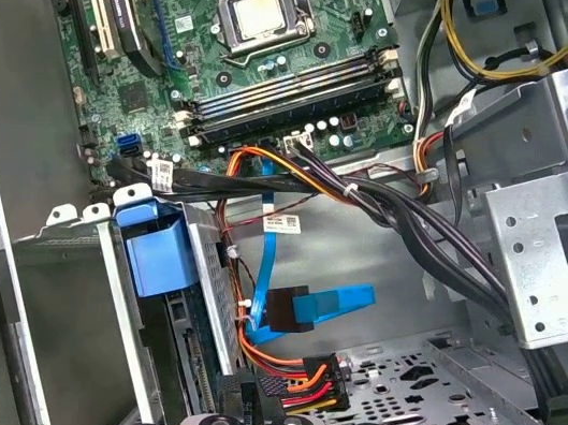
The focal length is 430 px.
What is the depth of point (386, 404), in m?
0.236
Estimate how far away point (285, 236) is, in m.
0.333
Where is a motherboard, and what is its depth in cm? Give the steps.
Pixel: (194, 64)
Edge pixels: (71, 77), (393, 47)
Apparent size = sqrt((393 - 71)^2 + (77 - 47)^2) = 323 px
Real size: about 24.6 cm
Distance from the camera = focal length * real size / apparent size = 430 * 24.6 / 323 = 32.7 cm
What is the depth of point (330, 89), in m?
0.307
